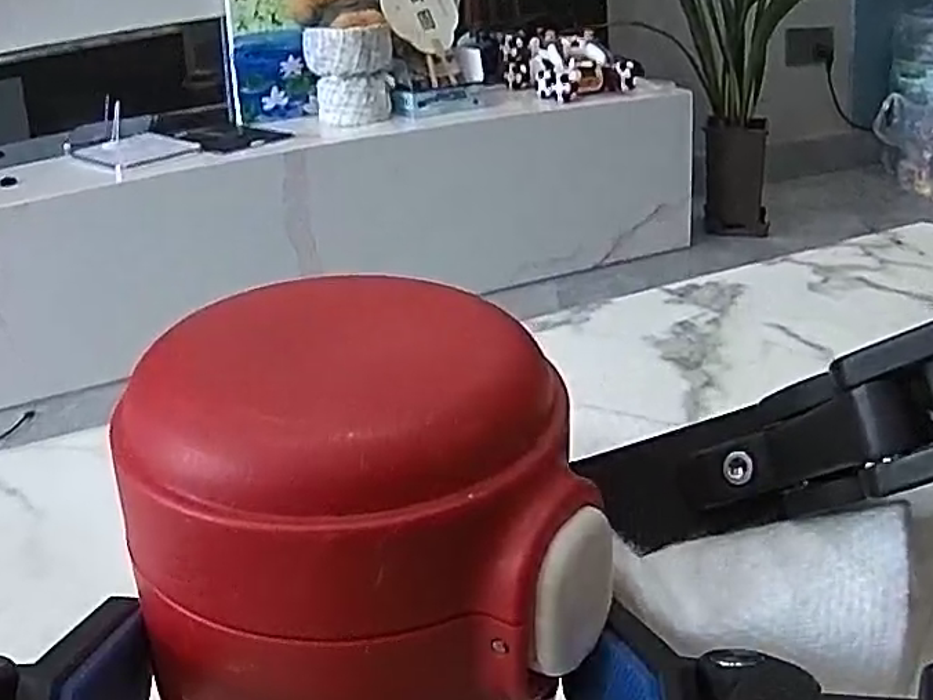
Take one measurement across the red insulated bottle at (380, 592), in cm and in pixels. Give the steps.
True size ≈ 5.5 cm
Edges: (149, 636), (610, 549)
Size in the image = √((610 - 149)² + (636 - 549)²) = 469 px
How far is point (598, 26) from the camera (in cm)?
195.9
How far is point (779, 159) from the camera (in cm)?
229.1
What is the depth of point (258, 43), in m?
1.690
